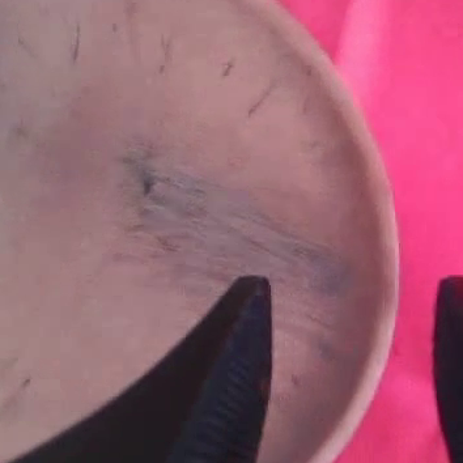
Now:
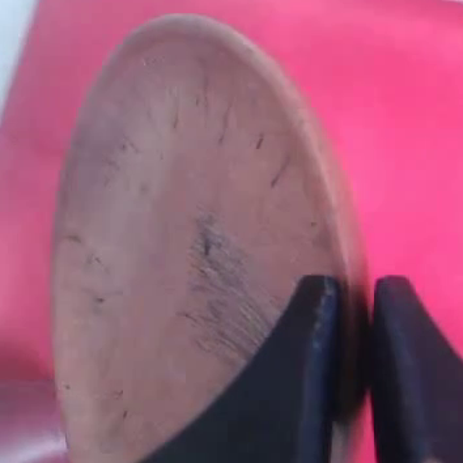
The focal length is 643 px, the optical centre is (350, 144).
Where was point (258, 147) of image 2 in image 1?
moved
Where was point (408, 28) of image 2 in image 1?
out of view
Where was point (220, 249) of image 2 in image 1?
moved
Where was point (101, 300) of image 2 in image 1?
moved
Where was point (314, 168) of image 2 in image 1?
moved
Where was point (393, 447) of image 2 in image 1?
on the gripper
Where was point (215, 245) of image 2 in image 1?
moved
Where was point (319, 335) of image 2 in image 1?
on the gripper
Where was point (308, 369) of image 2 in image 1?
on the gripper
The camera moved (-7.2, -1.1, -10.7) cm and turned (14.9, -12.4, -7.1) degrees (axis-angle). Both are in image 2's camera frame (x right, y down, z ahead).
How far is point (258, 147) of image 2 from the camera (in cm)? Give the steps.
Match in image 1: it moved, so can't triangulate
Depth ≈ 14.3 cm
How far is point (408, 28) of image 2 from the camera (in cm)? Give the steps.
Match in image 1: out of view, so can't triangulate
Depth ≈ 31.1 cm
